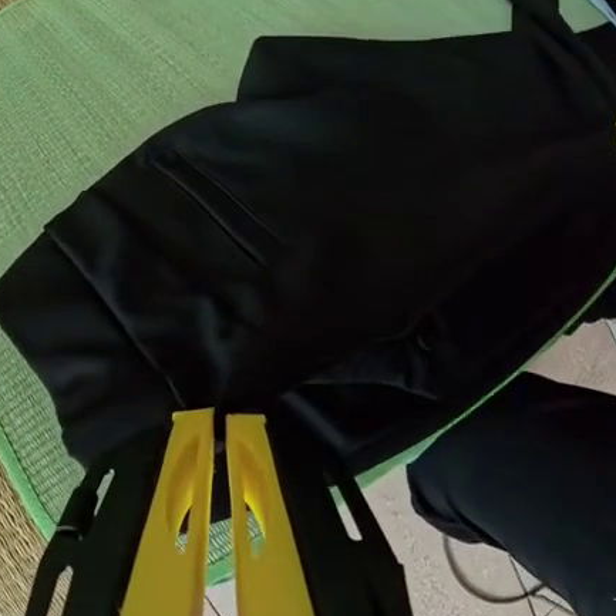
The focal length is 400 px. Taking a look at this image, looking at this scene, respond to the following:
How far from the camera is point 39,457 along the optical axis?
0.731ft

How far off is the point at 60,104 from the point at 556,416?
0.51m

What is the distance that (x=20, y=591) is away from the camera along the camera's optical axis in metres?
0.19

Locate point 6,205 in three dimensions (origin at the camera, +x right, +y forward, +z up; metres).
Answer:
(-0.251, 0.289, 0.109)

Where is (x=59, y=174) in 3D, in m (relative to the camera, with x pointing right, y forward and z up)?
(-0.204, 0.304, 0.130)

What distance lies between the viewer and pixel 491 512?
0.28 m

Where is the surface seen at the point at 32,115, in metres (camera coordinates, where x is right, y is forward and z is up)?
(-0.252, 0.326, 0.213)

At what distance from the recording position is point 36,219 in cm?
28.7

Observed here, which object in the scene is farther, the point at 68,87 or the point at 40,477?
the point at 68,87

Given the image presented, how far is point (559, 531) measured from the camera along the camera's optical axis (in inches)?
8.80

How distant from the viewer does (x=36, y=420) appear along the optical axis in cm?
23.2

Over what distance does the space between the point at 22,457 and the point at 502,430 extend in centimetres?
36.3

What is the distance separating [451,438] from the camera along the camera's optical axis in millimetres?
313

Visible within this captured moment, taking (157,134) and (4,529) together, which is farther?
(157,134)

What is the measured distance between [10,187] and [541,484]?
19.27 inches

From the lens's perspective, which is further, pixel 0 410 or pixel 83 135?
pixel 83 135

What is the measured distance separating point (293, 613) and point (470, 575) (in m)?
0.92

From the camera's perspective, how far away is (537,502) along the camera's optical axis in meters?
0.24

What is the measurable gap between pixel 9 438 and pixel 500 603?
102.4 centimetres

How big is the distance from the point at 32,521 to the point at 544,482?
1.223ft

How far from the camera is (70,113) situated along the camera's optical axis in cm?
33.0
